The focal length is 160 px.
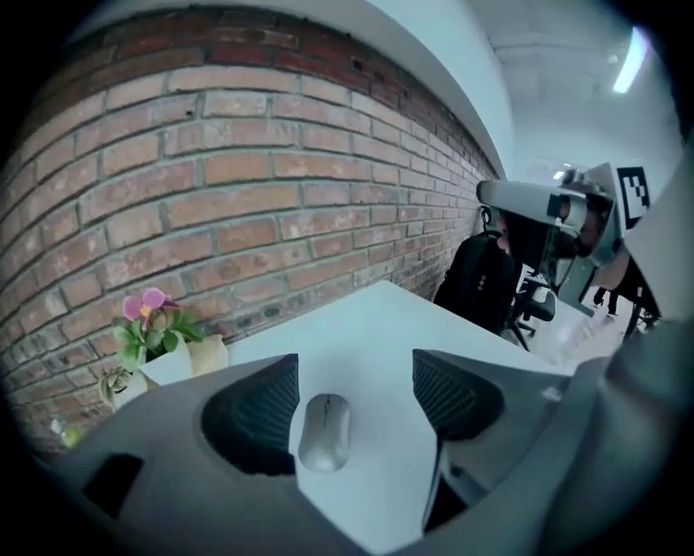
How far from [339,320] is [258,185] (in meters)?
0.328

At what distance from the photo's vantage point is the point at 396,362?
0.274 metres

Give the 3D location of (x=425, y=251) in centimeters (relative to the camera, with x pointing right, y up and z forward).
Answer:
(33.4, 11.1, 69.4)

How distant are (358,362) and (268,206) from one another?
327 mm

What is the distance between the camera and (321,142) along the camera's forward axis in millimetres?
276

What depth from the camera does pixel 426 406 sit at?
6.7 cm

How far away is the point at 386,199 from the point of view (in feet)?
1.447

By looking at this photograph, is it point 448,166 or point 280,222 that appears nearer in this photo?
point 280,222

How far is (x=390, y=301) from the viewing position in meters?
0.445

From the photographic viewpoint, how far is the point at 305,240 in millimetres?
337

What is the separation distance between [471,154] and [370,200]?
93.3 cm

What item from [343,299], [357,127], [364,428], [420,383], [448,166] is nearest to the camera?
[420,383]

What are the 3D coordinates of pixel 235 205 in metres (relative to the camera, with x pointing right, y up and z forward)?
(-0.195, 0.119, 0.231)

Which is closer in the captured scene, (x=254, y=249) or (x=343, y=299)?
(x=254, y=249)

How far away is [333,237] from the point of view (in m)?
0.377

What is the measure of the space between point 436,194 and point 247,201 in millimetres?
683

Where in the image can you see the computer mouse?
[325,430]

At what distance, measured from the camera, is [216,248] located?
233mm
